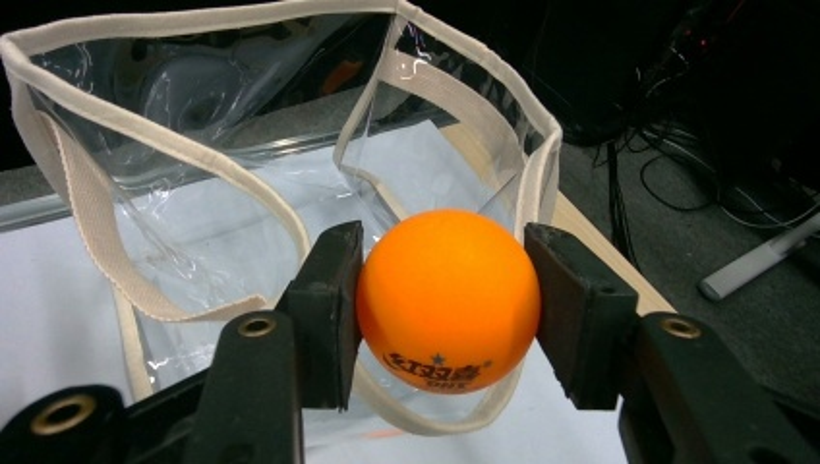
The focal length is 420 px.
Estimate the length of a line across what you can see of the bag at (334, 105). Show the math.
Actual size: about 24.9 cm
Edges: (74, 216), (480, 44)
Size in the image = sqrt((480 - 74)^2 + (216 - 44)^2) = 441 px
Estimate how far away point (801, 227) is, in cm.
126.6
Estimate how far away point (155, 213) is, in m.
0.375
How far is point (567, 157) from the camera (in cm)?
150.5
